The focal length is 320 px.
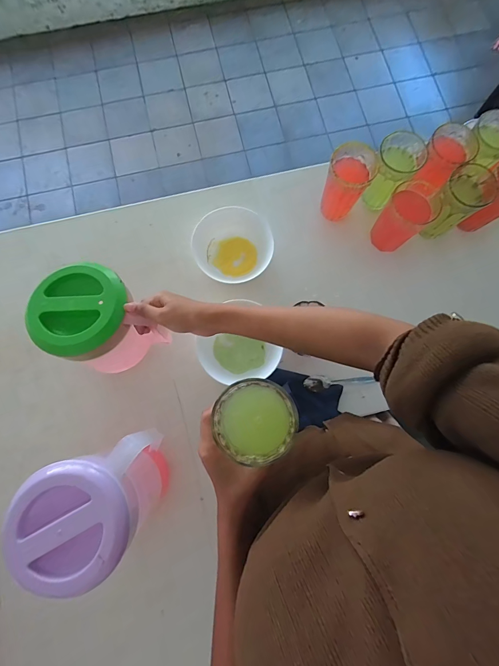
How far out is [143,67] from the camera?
1717 mm

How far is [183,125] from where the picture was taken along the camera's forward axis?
64.75 inches

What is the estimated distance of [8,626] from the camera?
0.52m

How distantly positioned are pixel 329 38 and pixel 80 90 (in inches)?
54.33

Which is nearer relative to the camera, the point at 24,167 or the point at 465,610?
the point at 465,610

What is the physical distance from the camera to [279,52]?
1.80 metres

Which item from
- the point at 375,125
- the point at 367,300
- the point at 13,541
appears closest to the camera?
the point at 13,541

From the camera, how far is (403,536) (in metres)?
0.20

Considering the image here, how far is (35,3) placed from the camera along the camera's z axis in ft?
5.43

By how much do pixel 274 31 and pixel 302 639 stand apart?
2.52 m

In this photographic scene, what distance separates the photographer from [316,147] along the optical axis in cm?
168.9

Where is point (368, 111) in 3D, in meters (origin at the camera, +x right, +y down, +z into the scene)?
(0.626, -1.166, 1.712)

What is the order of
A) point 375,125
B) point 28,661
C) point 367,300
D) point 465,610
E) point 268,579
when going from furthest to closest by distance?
1. point 375,125
2. point 367,300
3. point 28,661
4. point 268,579
5. point 465,610

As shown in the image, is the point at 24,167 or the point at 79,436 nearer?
the point at 79,436

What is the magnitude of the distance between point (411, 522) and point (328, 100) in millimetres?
2048

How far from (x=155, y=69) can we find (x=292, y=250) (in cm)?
169.2

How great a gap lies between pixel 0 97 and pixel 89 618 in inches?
91.63

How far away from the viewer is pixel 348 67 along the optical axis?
1766 mm

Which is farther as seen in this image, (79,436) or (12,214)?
(12,214)

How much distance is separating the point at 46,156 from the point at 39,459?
1682 millimetres

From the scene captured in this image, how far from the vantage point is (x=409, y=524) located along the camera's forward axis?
208mm

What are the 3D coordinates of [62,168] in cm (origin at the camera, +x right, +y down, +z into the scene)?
(-92.3, -80.7, 159.9)

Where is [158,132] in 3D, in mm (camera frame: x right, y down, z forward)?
(-454, -1001, 1625)
